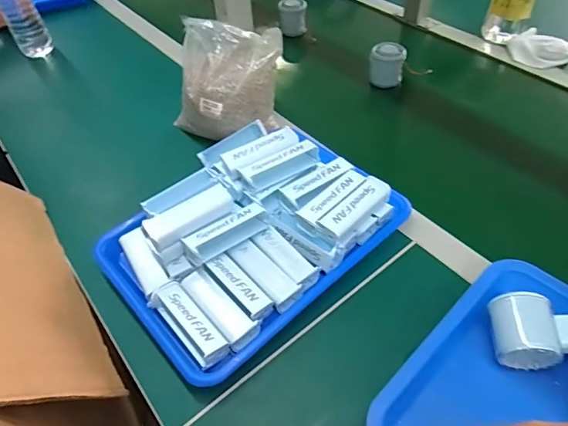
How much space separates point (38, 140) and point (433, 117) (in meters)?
0.84

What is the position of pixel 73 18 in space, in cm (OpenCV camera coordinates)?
(-51.4, -47.4, 107.3)

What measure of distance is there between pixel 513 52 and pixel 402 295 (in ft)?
1.95

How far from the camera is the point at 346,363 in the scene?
0.46 metres

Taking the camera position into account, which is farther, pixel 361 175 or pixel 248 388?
pixel 361 175

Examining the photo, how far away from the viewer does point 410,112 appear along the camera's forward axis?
109.0 cm

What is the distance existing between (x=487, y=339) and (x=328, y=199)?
0.23m

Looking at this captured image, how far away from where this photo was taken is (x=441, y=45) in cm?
96.0

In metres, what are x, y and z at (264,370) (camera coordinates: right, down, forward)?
(-0.020, 0.162, 0.450)

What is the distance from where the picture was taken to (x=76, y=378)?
0.42 m

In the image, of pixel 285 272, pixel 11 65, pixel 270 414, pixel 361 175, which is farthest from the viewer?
pixel 11 65

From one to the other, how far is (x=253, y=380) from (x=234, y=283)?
0.341 ft

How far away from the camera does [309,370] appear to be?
45.1 cm

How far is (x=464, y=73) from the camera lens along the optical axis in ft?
3.12

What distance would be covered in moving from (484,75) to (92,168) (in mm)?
795

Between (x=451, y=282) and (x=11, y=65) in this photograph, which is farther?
(x=11, y=65)

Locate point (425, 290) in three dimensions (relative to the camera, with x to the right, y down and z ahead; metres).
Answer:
(0.164, 0.090, 0.508)

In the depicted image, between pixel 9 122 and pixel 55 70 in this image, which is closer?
pixel 9 122

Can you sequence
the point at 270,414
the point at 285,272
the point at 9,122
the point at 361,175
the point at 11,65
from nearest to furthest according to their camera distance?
the point at 270,414 → the point at 285,272 → the point at 361,175 → the point at 9,122 → the point at 11,65

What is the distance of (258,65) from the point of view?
60.2 centimetres

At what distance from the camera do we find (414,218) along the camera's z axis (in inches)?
21.83

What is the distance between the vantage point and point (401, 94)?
1.08 metres

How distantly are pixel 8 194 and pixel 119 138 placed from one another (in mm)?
261
